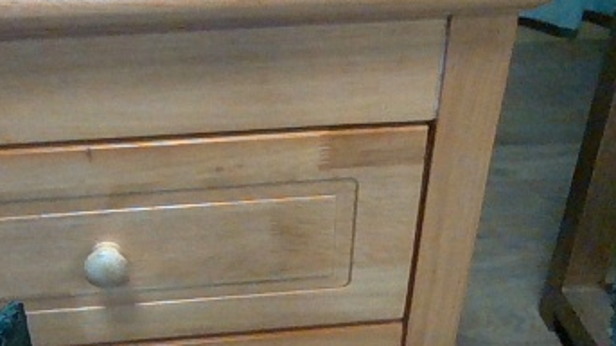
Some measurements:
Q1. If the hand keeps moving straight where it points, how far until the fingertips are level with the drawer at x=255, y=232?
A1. Around 10.7 inches to go.

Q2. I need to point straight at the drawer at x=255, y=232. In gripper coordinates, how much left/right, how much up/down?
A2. The gripper should go 0.2 inches to the left and 7.1 inches down.

